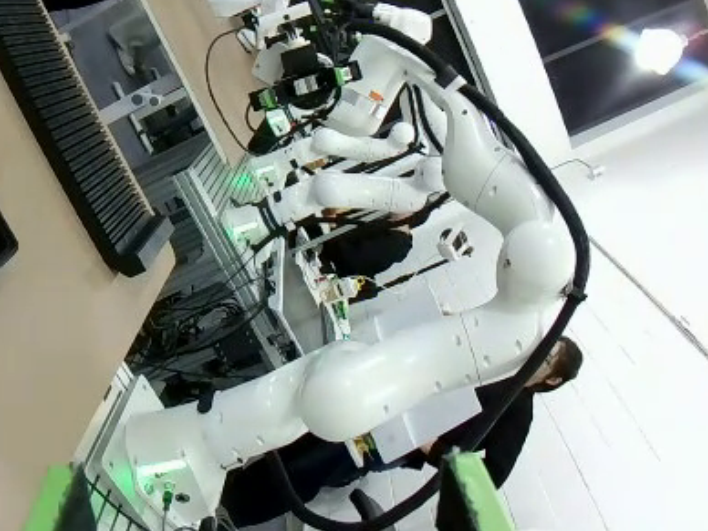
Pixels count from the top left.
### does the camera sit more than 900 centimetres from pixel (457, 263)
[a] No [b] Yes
a

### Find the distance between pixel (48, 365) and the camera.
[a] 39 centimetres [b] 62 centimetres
b

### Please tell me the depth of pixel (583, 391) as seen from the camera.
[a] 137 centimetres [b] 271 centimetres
b

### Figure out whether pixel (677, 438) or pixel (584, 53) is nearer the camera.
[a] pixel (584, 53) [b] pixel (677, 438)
b

